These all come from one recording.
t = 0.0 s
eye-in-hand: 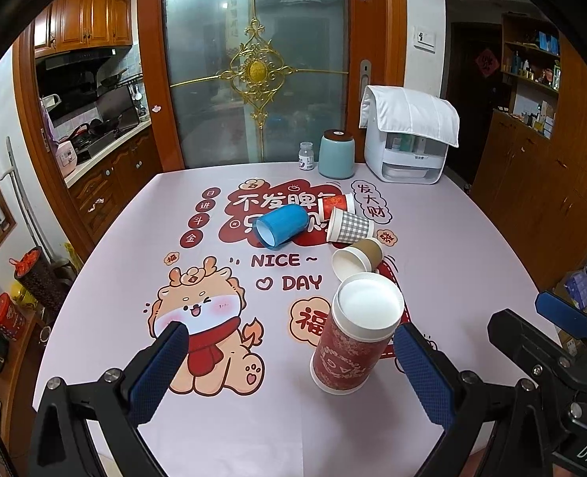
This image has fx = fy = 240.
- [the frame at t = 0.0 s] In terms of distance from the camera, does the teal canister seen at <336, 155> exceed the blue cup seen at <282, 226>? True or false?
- true
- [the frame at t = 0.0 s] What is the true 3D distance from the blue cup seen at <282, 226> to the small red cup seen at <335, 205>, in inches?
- 5.1 inches
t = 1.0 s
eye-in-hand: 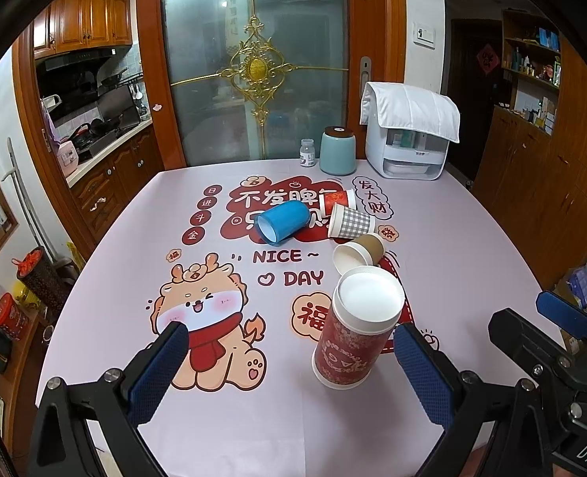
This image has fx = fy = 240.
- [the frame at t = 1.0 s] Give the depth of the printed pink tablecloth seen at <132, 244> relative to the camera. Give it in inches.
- 20.2 inches
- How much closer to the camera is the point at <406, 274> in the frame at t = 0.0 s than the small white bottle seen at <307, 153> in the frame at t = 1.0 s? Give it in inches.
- 12.3 inches
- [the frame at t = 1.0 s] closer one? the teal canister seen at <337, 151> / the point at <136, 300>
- the point at <136, 300>
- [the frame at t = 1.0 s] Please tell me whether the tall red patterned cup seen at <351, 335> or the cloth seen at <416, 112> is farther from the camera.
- the cloth
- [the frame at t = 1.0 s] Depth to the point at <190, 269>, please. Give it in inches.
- 17.7 inches
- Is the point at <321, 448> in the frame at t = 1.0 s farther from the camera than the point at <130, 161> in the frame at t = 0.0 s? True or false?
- false
